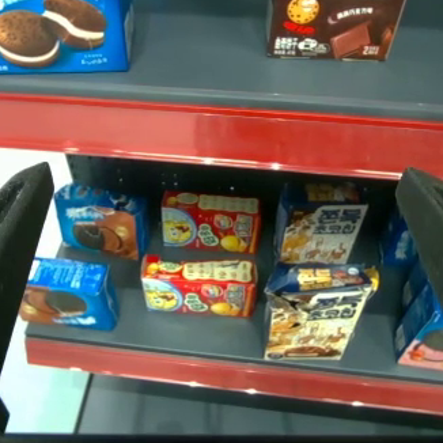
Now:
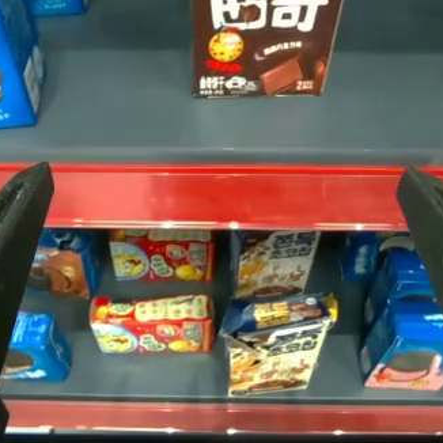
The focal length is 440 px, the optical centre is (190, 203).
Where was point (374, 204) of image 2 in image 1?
[429, 158]
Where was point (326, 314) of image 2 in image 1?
[368, 282]
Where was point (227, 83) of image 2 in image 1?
[300, 44]
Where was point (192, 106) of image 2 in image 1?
[265, 64]
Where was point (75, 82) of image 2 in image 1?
[161, 39]
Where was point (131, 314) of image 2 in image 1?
[179, 272]
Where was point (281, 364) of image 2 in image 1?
[319, 330]
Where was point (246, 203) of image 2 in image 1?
[311, 149]
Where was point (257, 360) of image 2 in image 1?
[296, 323]
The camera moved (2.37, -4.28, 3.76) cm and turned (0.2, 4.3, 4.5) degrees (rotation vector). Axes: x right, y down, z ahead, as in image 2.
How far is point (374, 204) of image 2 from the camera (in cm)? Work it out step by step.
Same point in image 1: (429, 158)
Lens distortion: small
Corrected for the turn = (429, 158) rotated by (-0.2, -4.3, -4.5) degrees = (384, 144)
Shift in y = 144 - 204 = -60 px
Pixels from centre = 144 - 203 = -59 px
Depth = (focal length * move down - pixels from centre * move ahead) / shift = (440 * (-4.28) - (-59) * 3.76) / (-60) = (-1883.2 - (-221.84)) / (-60) = -1661.36 / (-60) = 27.7 cm
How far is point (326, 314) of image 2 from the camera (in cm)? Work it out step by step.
Same point in image 1: (368, 282)
Lens distortion: small
Corrected for the turn = (368, 282) rotated by (-0.2, -4.3, -4.5) degrees = (336, 269)
Shift in y = 269 - 314 = -45 px
Pixels from centre = 269 - 203 = 66 px
Depth = (focal length * move down - pixels from centre * move ahead) / shift = (440 * (-4.28) - 66 * 3.76) / (-45) = (-1883.2 - 248.16) / (-45) = -2131.36 / (-45) = 47.4 cm
